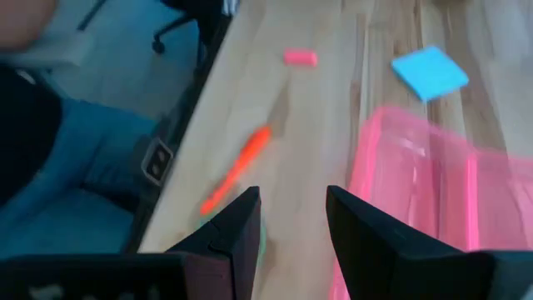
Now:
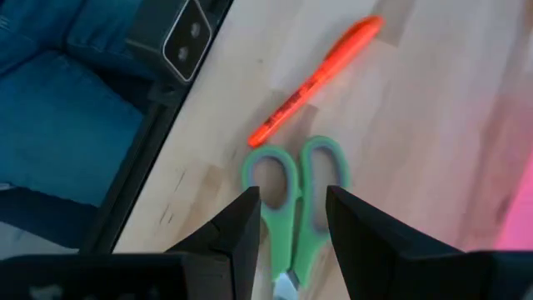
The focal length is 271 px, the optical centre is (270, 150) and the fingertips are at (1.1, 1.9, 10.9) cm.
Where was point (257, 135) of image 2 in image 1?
[205, 207]
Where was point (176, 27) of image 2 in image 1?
[149, 156]
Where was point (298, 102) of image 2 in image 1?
[227, 181]
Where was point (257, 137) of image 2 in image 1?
[204, 208]
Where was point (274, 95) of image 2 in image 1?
[213, 181]
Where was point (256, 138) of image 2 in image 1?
[204, 208]
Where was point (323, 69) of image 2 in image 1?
[239, 160]
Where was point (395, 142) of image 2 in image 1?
[290, 195]
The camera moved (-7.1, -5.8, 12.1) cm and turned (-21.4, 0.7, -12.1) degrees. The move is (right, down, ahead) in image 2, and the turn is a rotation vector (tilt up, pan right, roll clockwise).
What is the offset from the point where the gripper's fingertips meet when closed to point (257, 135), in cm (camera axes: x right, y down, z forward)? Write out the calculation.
In image 1: (205, 207)
Lens distortion: small
Without the rotation = (205, 207) rotated by (21.4, -0.7, 12.1) degrees = (202, 90)
Disparity in x = 202 - 257 = -55 px
Pixels from centre = 202 - 270 = -68 px
Depth = (focal length * move right - pixels from centre * move ahead) / disparity = (271 * (-7.1) - (-68) * 12.1) / (-55) = (-1924.1 - (-822.8)) / (-55) = -1101.3 / (-55) = 20.0 cm
Right of the camera = (x - centre x) * depth / focal length = (257 - 270) * 20.0 / 271 = -1.0 cm
Down from the camera = (y - centre y) * depth / focal length = (135 - 150) * 20.0 / 271 = -1.1 cm
From the fingertips = (right, down, depth) - fingertips = (-1.0, -1.1, 20.0) - (1.1, 1.9, 10.9) = (-2.1, -3.0, 9.1) cm
Between the fingers? no
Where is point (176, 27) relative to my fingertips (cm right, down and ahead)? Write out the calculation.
In image 1: (149, 156)
Lens distortion: small
Without the rotation = (149, 156) rotated by (21.4, -0.7, 12.1) degrees = (148, 22)
Disparity in x = 148 - 176 = -28 px
Pixels from centre = 148 - 270 = -122 px
Depth = (focal length * move right - pixels from centre * move ahead) / disparity = (271 * (-7.1) - (-122) * 12.1) / (-28) = (-1924.1 - (-1476.2)) / (-28) = -447.9 / (-28) = 16.0 cm
Right of the camera = (x - centre x) * depth / focal length = (176 - 270) * 16.0 / 271 = -5.5 cm
Down from the camera = (y - centre y) * depth / focal length = (27 - 150) * 16.0 / 271 = -7.3 cm
From the fingertips = (right, down, depth) - fingertips = (-5.5, -7.3, 16.0) - (1.1, 1.9, 10.9) = (-6.6, -9.2, 5.1) cm
Between the fingers? no
